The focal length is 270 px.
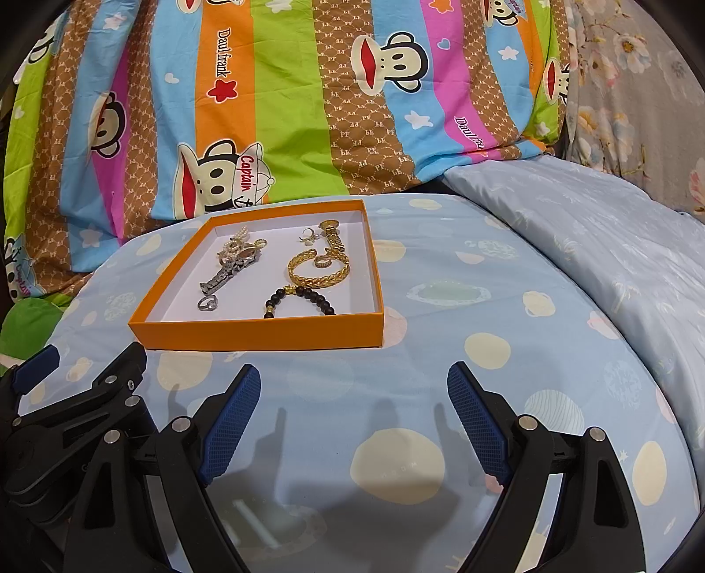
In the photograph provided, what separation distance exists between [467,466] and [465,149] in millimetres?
579

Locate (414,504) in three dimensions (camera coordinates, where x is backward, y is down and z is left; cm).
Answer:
(-10.3, 10.2, -3.0)

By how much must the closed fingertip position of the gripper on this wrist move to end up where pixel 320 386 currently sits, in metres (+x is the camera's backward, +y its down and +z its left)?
(-0.033, 0.019, 0.022)

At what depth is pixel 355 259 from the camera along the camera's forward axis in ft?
0.89

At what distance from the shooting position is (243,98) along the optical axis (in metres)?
0.43

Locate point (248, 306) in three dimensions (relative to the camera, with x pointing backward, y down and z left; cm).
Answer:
(-22.6, 0.8, 9.2)

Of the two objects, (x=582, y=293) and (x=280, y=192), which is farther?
(x=280, y=192)

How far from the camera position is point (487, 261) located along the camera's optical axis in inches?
10.42

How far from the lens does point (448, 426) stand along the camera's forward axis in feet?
0.45

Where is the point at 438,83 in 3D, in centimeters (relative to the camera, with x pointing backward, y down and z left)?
(-50.2, -53.2, -21.0)

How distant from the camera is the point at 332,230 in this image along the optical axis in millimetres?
307

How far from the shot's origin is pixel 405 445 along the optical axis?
13.0cm

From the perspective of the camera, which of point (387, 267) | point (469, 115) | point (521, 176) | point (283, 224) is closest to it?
point (387, 267)

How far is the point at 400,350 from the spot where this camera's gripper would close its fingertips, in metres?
0.06

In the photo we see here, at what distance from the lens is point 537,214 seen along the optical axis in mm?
293

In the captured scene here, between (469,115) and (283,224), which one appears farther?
(469,115)

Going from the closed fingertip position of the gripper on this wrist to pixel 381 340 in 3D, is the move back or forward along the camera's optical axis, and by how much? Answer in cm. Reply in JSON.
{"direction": "forward", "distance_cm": 5.2}

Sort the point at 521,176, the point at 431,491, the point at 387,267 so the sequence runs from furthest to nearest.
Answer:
the point at 521,176 > the point at 387,267 > the point at 431,491

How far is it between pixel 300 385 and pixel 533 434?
5.35 inches

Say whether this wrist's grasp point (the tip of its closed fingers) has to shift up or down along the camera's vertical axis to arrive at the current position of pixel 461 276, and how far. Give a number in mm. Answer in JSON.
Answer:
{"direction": "up", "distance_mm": 56}

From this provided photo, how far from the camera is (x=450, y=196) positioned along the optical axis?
0.44 m

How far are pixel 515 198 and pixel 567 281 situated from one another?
16.6cm

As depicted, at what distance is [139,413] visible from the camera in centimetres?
7.4

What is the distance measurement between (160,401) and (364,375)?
148 mm

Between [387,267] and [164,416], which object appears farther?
[387,267]

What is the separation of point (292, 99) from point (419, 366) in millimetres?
561

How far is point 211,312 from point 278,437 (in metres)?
0.14
